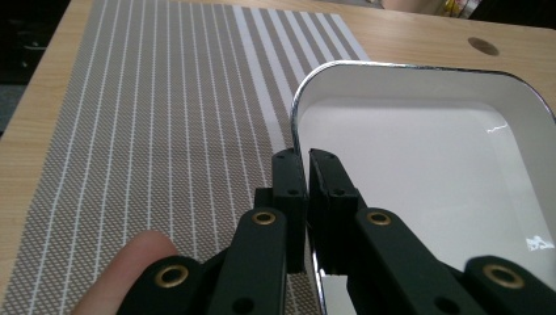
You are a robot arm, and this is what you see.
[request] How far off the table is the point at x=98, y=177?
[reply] Roughly 0.0 cm
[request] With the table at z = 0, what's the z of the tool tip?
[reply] Roughly 8.1 cm
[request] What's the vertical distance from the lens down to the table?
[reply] Roughly 17.0 cm
